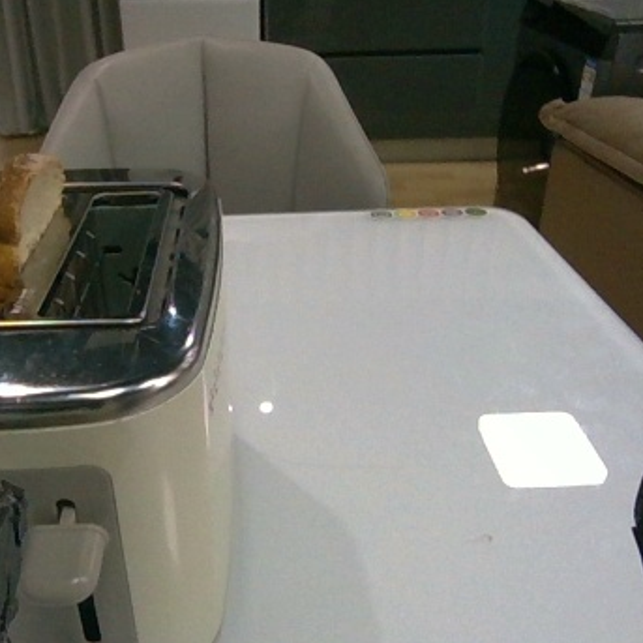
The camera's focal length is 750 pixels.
[INFO] the bread at (21,214) distance from fingertips: 26 centimeters.
[INFO] gap fingertips the toaster at (89,403): 16 centimeters.
